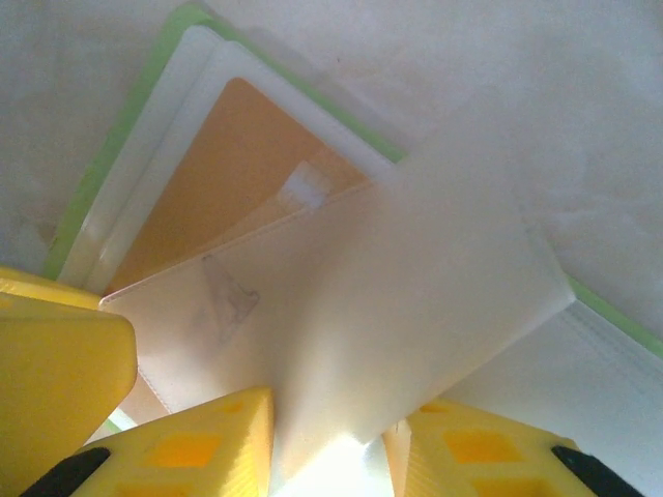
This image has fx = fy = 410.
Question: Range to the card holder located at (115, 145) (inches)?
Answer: roughly 3.9 in

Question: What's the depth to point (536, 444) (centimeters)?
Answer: roughly 6.4 cm

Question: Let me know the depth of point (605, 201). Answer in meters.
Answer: roughly 0.078 m

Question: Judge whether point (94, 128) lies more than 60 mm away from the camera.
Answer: yes

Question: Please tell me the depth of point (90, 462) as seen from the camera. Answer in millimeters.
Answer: roughly 60 mm

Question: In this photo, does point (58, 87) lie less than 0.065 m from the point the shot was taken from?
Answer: no

